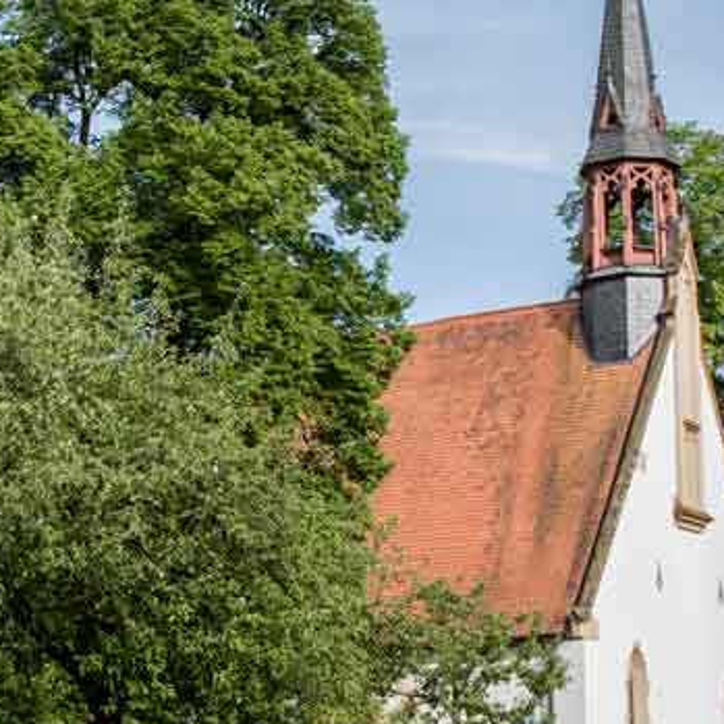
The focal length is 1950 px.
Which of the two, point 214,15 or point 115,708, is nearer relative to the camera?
point 115,708

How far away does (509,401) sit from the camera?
145 feet

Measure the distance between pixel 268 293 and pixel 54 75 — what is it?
249 inches

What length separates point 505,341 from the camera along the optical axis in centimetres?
4569

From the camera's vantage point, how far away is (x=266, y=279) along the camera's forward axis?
3238 centimetres

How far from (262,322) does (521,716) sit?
817 cm

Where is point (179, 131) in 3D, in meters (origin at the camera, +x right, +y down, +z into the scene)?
(-3.06, -3.85, 32.59)

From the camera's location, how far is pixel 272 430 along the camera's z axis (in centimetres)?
2753

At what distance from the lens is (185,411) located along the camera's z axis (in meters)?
25.5

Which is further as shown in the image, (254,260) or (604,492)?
(604,492)

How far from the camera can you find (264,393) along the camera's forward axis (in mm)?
31739

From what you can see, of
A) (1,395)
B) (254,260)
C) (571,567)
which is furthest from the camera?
(571,567)

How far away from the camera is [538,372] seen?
44.3 metres

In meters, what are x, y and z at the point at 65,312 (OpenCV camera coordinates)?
(-3.77, -0.63, 24.61)

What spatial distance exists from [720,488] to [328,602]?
19.8 meters

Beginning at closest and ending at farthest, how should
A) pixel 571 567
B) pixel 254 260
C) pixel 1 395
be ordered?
pixel 1 395 < pixel 254 260 < pixel 571 567

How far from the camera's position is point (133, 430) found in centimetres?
2464

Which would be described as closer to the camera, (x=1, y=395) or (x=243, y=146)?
(x=1, y=395)

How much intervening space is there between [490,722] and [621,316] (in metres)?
12.7

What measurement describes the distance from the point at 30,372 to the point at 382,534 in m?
12.4

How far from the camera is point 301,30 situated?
118 feet

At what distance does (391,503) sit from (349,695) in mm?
15942

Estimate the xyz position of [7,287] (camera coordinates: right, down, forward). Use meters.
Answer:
(-4.36, -0.92, 23.79)
